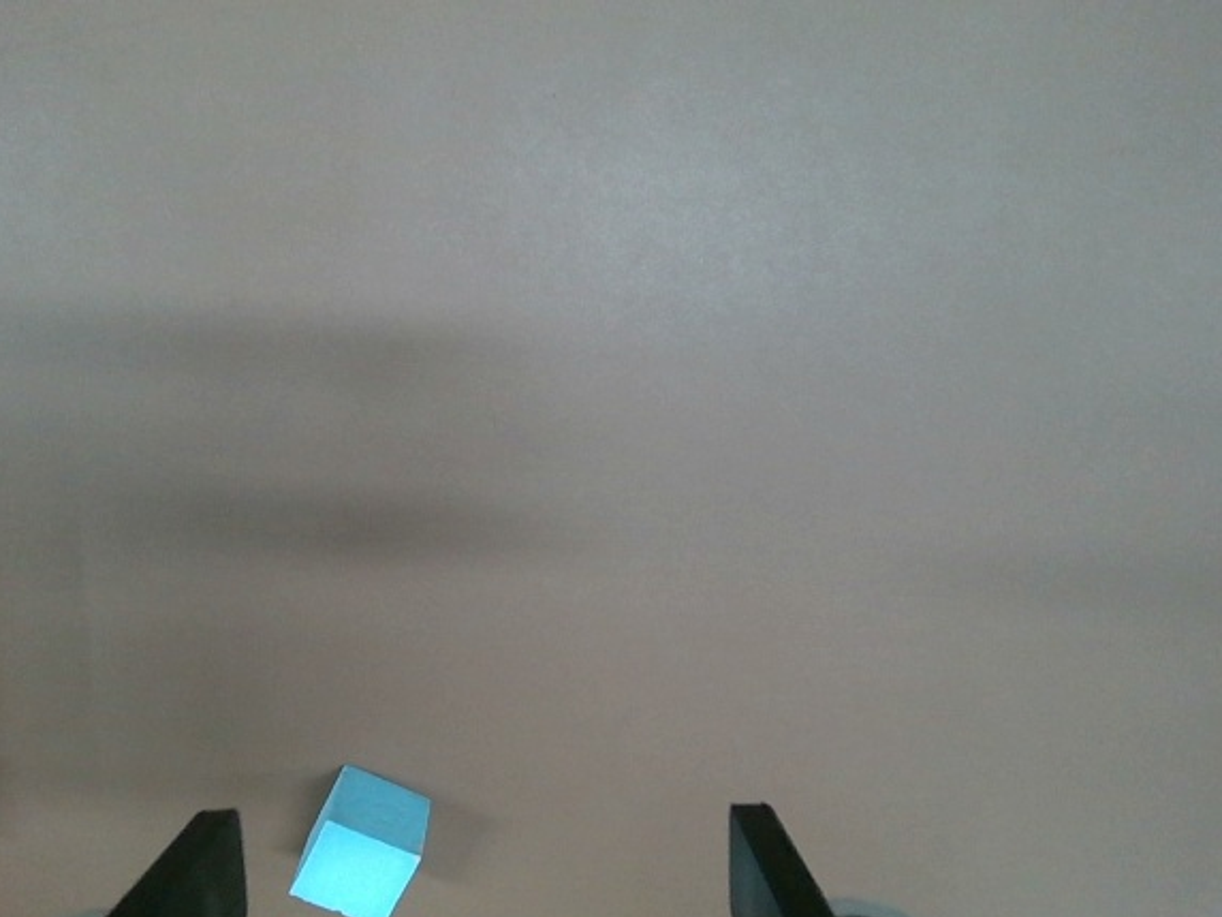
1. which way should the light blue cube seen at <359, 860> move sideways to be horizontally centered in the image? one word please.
right
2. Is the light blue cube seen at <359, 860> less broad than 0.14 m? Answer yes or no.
yes
